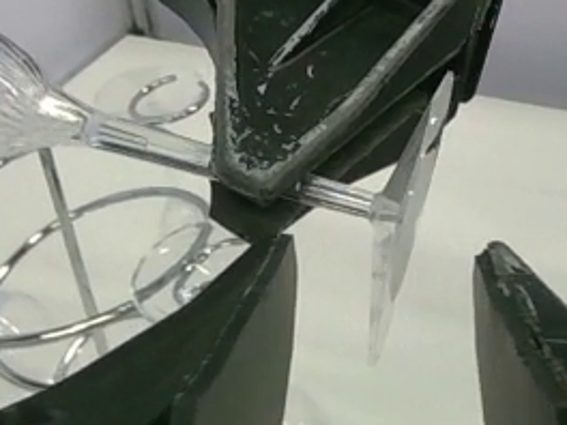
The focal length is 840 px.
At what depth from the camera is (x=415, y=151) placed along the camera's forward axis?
0.636ft

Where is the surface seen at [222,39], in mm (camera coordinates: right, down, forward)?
(-13, -38, 185)

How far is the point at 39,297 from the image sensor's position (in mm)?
724

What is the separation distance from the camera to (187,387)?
0.280 ft

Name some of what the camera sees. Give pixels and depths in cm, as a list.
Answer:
- chrome rack [67, 273]: 74.4 cm

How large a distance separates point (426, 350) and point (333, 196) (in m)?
0.485

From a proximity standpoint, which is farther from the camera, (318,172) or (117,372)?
(318,172)

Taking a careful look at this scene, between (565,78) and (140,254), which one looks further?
(565,78)

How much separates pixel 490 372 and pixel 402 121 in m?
0.087

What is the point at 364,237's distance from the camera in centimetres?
74.2

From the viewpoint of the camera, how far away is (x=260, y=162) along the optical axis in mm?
162

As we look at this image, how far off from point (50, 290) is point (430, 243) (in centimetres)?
32.3

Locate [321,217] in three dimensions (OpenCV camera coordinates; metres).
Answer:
(0.035, 0.004, 0.766)

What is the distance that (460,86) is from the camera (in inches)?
8.30

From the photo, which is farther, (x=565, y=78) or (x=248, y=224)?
(x=565, y=78)

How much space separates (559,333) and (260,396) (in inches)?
1.57

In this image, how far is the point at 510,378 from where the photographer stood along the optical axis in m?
0.097

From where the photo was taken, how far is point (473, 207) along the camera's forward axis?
29.68 inches
